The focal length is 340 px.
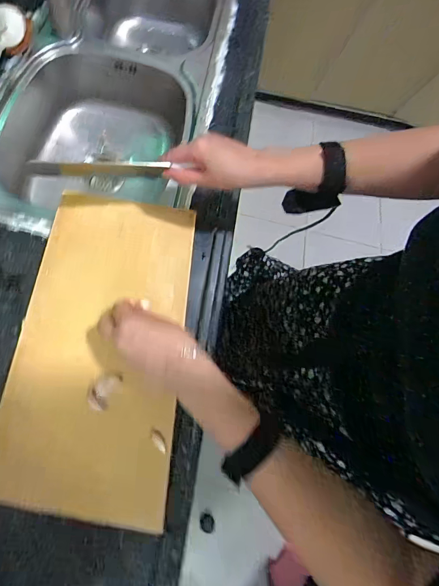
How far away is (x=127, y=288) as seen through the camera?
49.1cm

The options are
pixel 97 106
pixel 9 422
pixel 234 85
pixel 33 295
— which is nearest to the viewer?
pixel 9 422

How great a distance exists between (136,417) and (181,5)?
0.901 metres

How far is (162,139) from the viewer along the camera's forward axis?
69.3cm

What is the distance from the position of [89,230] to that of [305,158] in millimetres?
309

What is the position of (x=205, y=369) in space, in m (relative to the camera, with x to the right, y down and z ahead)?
(-0.021, 0.068, 0.390)

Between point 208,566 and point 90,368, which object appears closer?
point 90,368

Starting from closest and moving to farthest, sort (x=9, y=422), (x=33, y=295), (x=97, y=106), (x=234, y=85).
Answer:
(x=9, y=422), (x=33, y=295), (x=234, y=85), (x=97, y=106)

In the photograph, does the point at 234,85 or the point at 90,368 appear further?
the point at 234,85

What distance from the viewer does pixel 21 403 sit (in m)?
0.410

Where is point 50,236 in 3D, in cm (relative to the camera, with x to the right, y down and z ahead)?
(-24.9, -8.3, 46.4)

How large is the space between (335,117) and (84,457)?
1.544 meters

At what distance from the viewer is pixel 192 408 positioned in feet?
1.284

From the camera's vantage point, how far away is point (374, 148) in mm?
397

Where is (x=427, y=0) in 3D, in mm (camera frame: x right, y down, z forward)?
(645, -916, 1018)

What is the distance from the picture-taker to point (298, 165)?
399 millimetres

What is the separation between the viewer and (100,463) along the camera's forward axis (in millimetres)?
438

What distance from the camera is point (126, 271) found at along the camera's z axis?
19.51 inches

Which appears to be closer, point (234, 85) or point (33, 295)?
point (33, 295)

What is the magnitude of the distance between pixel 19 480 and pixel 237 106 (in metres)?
0.611

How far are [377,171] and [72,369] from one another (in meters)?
0.427

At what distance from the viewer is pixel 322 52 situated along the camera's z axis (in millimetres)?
1198

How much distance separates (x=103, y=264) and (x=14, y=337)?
15.0 cm
